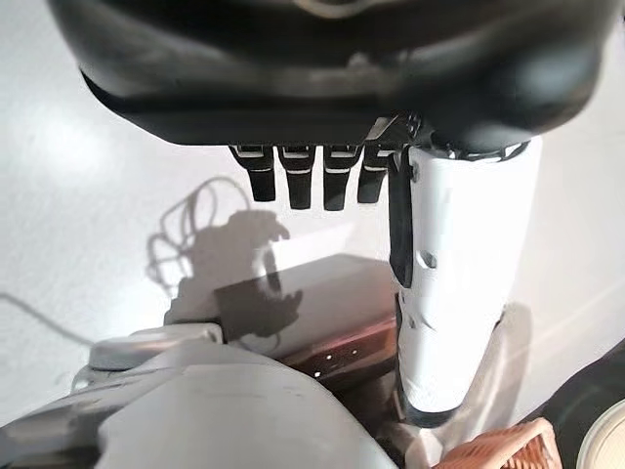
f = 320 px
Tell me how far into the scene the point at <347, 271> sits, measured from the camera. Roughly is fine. 66 cm
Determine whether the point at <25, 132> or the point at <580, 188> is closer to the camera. the point at <25, 132>
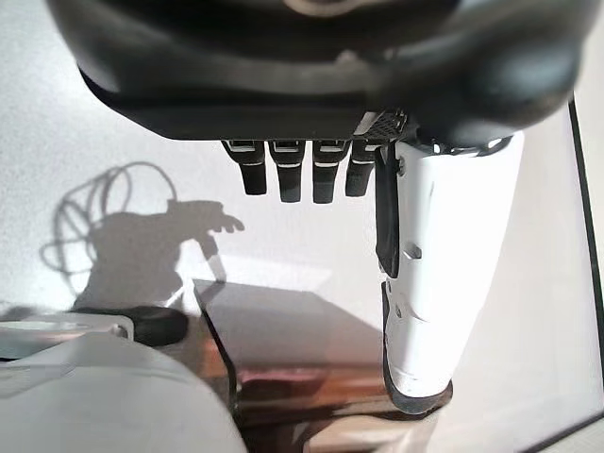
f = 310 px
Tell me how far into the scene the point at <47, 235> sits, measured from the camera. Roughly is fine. 47 cm
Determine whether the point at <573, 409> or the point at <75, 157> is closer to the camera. the point at <75, 157>
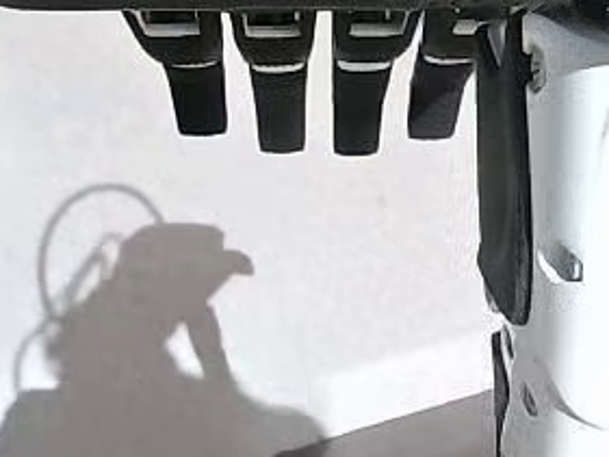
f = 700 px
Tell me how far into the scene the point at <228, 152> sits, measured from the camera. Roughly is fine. 66 cm
